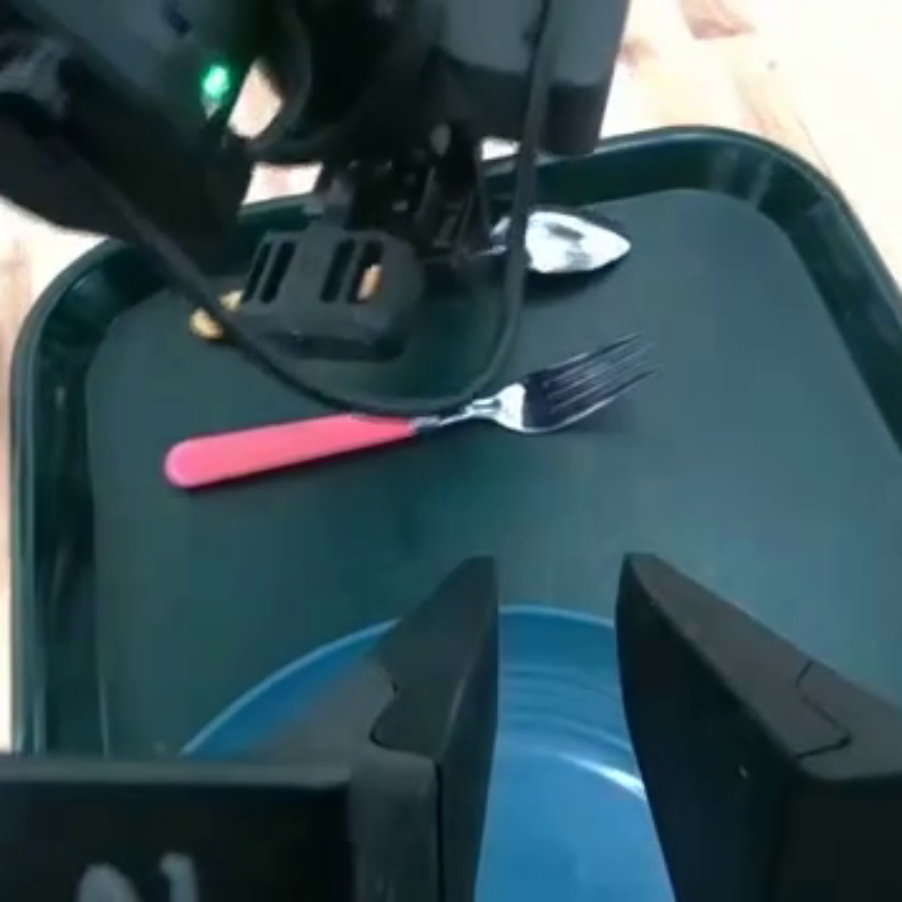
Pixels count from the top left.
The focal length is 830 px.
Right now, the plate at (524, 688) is 17 cm from the gripper tips.
